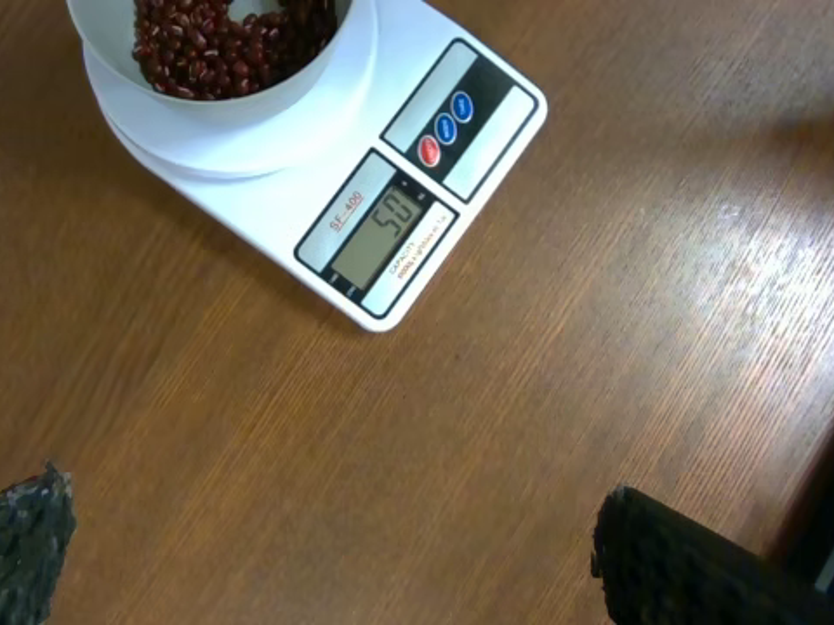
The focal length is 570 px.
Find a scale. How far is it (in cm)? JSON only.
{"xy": [351, 183], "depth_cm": 28.0}
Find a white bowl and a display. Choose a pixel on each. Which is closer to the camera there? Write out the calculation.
White bowl: at (256, 111), depth ≈ 24.6 cm
Display: at (395, 216), depth ≈ 28.2 cm
Depths: 24.6 < 28.2
Closer: white bowl
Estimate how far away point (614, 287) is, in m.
0.296
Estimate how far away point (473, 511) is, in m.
0.284
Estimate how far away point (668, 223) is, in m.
0.300
